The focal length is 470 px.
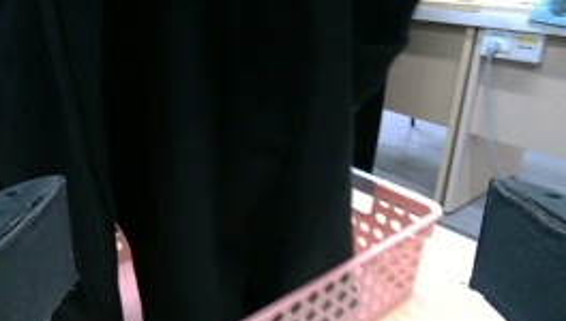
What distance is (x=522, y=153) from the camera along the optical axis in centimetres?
204.3

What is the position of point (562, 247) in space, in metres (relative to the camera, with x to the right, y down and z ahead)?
(0.044, 0.014, 0.079)

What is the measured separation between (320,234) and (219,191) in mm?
69

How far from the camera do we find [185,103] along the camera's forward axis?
0.222 m

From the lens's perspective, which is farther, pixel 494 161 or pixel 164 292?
pixel 494 161

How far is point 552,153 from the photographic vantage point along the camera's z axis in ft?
4.957

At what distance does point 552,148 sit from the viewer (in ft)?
4.944

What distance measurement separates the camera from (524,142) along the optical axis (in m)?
1.558

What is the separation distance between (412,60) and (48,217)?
1.778 metres

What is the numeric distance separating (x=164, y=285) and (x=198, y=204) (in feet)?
0.184

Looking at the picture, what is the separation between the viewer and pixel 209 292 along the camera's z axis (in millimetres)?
262

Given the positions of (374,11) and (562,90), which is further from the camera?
(562,90)

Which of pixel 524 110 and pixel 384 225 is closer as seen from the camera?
pixel 384 225

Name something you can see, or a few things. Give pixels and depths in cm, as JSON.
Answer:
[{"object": "basket", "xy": [335, 302], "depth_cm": 31.5}, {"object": "hanging garment", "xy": [206, 101], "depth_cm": 23.0}]

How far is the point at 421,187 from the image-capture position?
2.010 metres

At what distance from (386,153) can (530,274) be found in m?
2.289

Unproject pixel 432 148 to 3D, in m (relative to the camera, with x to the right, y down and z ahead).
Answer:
(0.726, -0.057, 2.400)

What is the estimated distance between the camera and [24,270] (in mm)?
72
